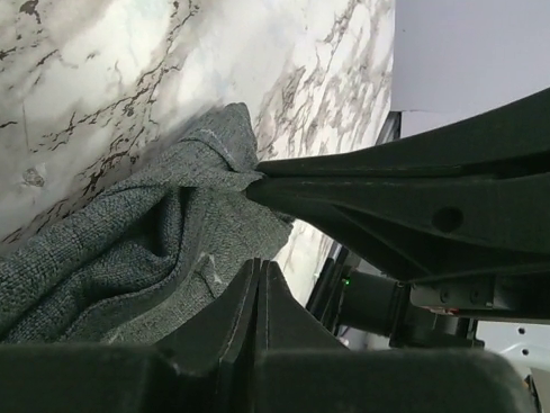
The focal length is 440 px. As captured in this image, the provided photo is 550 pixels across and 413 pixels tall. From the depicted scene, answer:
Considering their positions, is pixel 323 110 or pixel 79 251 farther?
pixel 323 110

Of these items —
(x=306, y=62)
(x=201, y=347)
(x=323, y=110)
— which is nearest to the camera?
(x=201, y=347)

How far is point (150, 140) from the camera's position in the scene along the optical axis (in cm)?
16.1

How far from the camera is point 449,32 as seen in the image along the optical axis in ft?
1.787

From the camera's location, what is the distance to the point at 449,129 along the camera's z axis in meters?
0.141

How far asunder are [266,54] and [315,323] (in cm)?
17.9

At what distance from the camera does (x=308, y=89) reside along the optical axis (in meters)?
0.305

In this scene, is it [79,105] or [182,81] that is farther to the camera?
[182,81]

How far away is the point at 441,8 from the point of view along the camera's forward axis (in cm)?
52.9

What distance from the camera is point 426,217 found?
13.6 centimetres

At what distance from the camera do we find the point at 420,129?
2.186ft

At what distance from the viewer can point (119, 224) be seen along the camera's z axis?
129 millimetres

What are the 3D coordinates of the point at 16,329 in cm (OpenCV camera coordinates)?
(-6.5, 3.1, 10.9)

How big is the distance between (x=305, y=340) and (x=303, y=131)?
24.0 cm

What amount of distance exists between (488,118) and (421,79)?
51.1cm

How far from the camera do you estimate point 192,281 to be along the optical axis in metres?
0.163

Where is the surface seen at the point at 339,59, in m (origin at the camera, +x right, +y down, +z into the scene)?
(0.052, -0.119, 0.356)

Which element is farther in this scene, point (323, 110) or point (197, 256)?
point (323, 110)

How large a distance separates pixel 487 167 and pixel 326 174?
0.054 meters

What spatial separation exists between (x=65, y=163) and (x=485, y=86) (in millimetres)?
580

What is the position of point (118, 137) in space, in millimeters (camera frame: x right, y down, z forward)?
(-52, -23, 147)

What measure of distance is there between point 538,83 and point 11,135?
610mm

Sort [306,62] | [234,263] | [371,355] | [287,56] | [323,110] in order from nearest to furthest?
[371,355]
[234,263]
[287,56]
[306,62]
[323,110]
